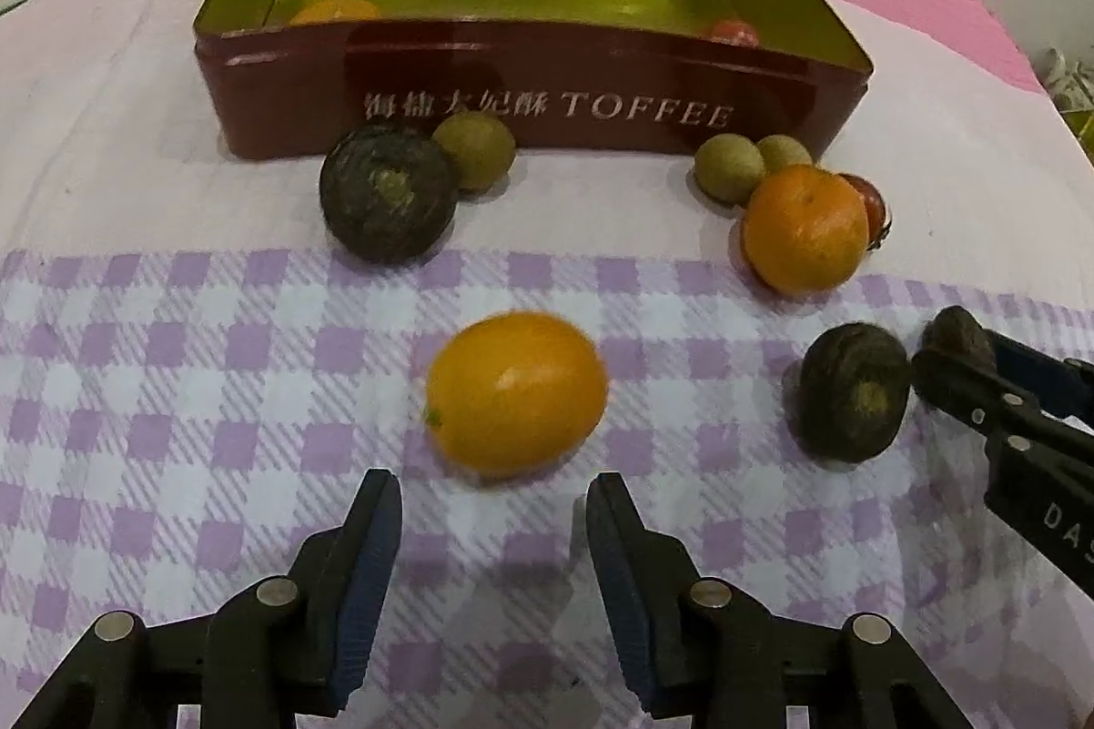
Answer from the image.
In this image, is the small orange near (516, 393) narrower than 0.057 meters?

Yes

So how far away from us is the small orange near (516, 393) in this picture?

I'd estimate 0.111 meters.

